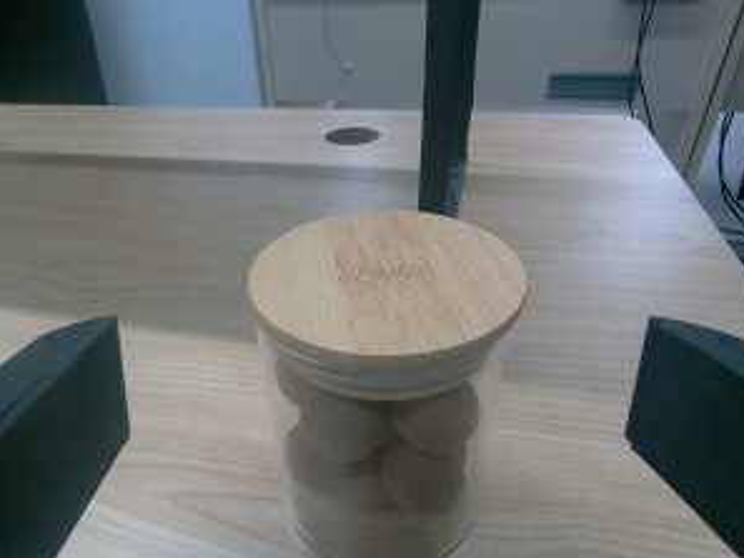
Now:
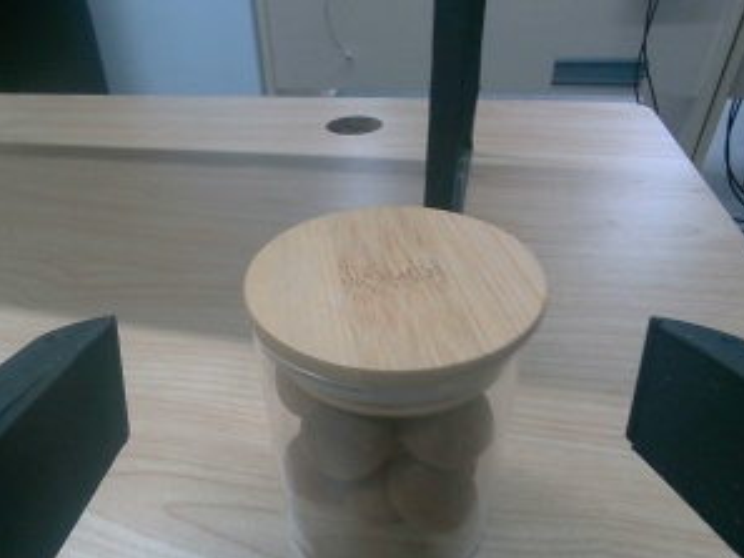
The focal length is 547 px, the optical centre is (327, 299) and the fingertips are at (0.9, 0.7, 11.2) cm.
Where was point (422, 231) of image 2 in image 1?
[413, 232]
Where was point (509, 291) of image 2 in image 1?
[493, 286]
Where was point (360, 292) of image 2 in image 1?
[355, 287]
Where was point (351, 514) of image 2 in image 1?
[347, 501]
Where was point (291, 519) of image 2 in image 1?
[290, 507]
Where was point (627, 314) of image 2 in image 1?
[614, 316]
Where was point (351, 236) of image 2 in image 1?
[348, 237]
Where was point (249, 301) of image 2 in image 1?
[252, 295]
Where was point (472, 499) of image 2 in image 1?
[460, 483]
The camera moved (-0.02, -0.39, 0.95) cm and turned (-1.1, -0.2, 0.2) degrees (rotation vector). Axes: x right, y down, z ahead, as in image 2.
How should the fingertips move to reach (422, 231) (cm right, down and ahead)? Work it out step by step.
Match in image 1: (413, 232)
Lens distortion: small
Corrected for the turn = (413, 232) rotated by (1.1, 0.2, -0.2) degrees = (415, 221)
Disparity in y = 221 - 231 = -10 px
Pixels from centre = 221 - 299 = -78 px
Depth = (focal length × move down - pixels from centre × move ahead) / disparity = (547 × (-0.39) - (-78) × 0.95) / (-10) = (-213.33 - (-74.1)) / (-10) = -139.23 / (-10) = 13.9 cm
Right of the camera = (x - centre x) × depth / focal length = (422 - 327) × 13.9 / 547 = 2.4 cm
Down from the camera = (y - centre y) × depth / focal length = (231 - 299) × 13.9 / 547 = -1.7 cm
Offset = (right, down, depth) - fingertips = (2.4, -1.7, 13.9) - (0.9, 0.7, 11.2) = (1.5, -2.4, 2.7) cm
Between the fingers? no
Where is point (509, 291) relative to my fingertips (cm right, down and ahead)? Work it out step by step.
Match in image 1: (493, 286)
Lens distortion: small
Corrected for the turn = (493, 286) rotated by (1.1, 0.2, -0.2) degrees = (495, 275)
Disparity in y = 275 - 291 = -16 px
Pixels from centre = 275 - 299 = -24 px
Depth = (focal length × move down - pixels from centre × move ahead) / disparity = (547 × (-0.39) - (-24) × 0.95) / (-16) = (-213.33 - (-22.8)) / (-16) = -190.53 / (-16) = 11.9 cm
Right of the camera = (x - centre x) × depth / focal length = (509 - 327) × 11.9 / 547 = 4.0 cm
Down from the camera = (y - centre y) × depth / focal length = (291 - 299) × 11.9 / 547 = -0.2 cm
Offset = (right, down, depth) - fingertips = (4.0, -0.2, 11.9) - (0.9, 0.7, 11.2) = (3.1, -0.9, 0.7) cm
Between the fingers? maybe
